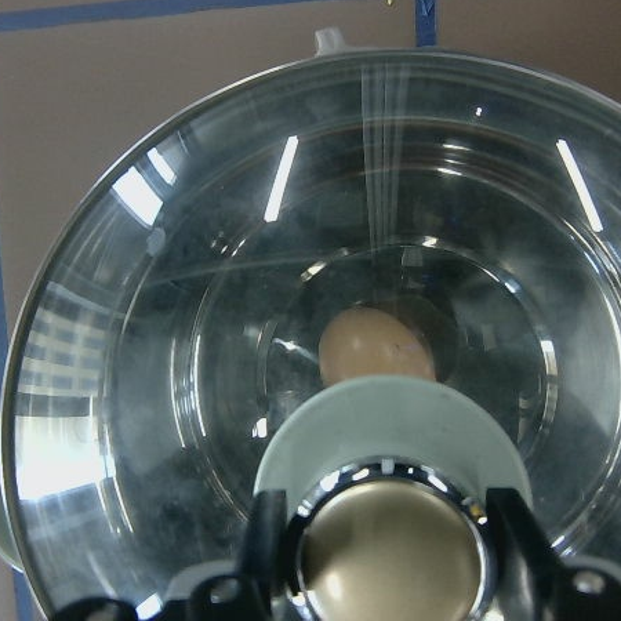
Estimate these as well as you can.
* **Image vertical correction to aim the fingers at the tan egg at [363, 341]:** Up.
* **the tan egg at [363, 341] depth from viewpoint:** 25 cm.
